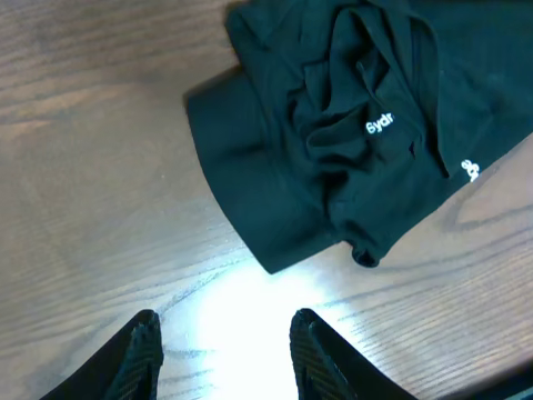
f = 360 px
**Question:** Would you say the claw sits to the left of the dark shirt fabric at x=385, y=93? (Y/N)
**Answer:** Y.

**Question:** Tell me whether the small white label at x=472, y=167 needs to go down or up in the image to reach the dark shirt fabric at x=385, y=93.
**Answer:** Up.

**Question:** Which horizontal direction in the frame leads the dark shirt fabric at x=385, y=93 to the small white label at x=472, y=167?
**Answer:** Right.

